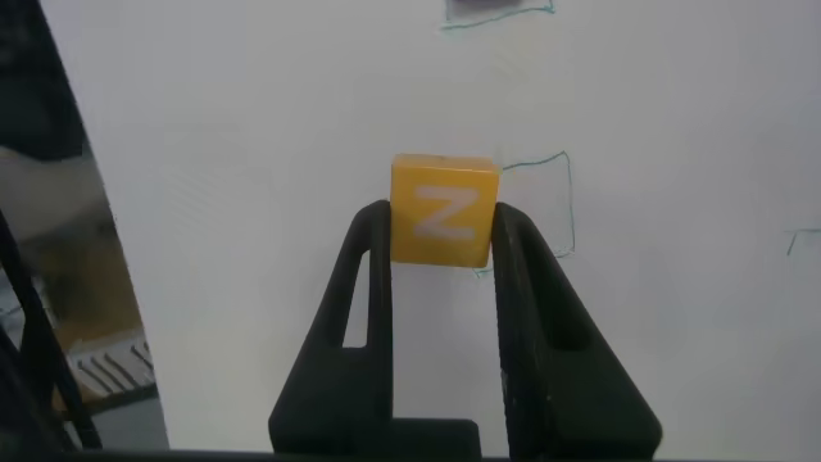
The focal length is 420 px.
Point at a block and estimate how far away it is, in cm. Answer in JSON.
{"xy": [443, 186], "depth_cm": 12.1}
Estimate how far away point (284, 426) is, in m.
0.07
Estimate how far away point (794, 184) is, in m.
0.20
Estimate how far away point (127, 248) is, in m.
0.20
